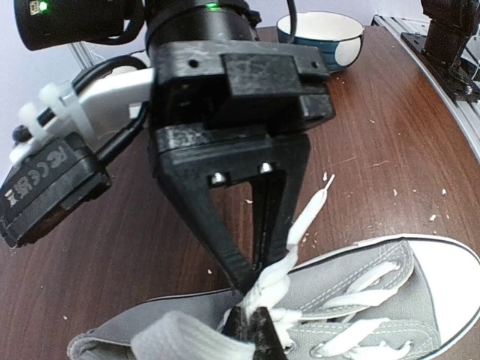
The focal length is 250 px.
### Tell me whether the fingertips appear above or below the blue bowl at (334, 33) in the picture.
below

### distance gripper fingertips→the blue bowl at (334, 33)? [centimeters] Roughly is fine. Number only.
36

